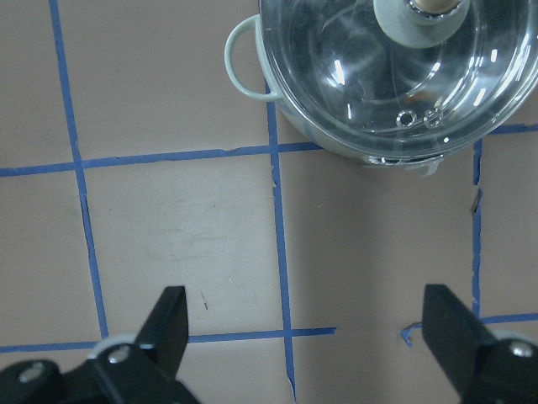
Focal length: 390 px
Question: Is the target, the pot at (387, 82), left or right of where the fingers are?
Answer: For the pot at (387, 82), it's right.

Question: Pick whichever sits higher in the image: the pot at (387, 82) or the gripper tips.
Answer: In the image, the pot at (387, 82) appears higher than the gripper tips.

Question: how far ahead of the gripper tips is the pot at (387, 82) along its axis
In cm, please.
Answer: 27.6 cm more.

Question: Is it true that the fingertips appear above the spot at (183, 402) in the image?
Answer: Yes.

